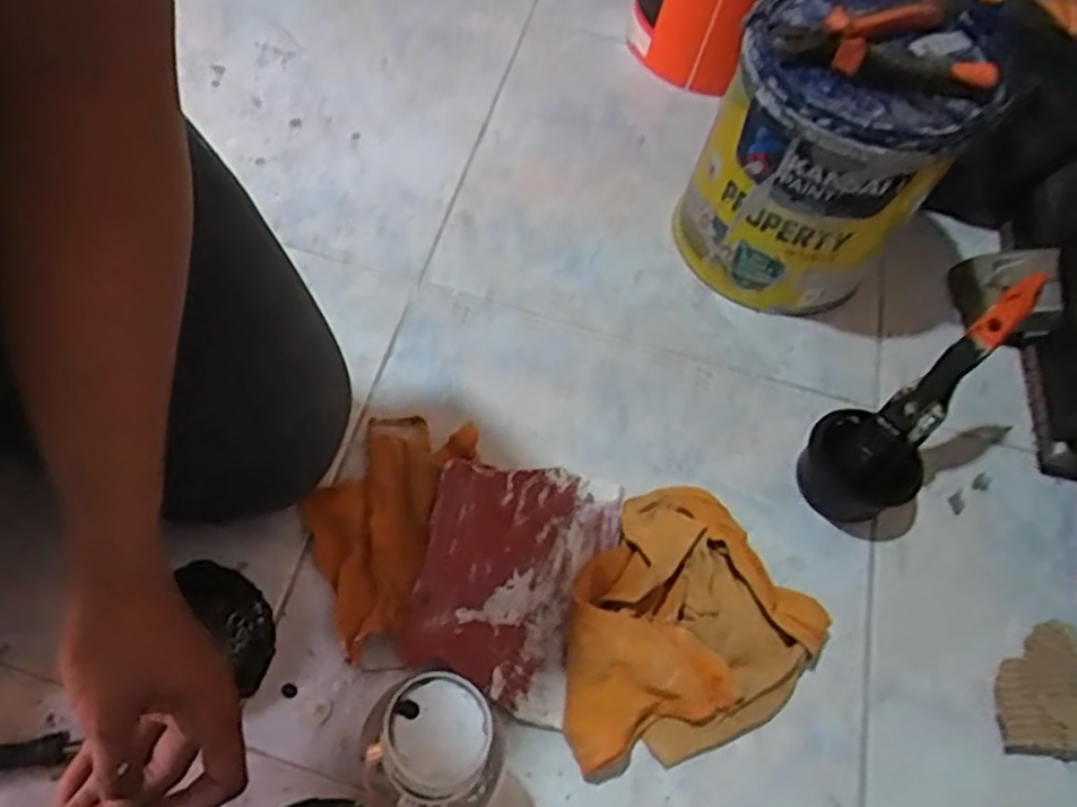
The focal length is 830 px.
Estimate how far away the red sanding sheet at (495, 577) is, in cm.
57.1
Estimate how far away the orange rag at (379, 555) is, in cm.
59.2
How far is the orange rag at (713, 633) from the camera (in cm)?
55.6
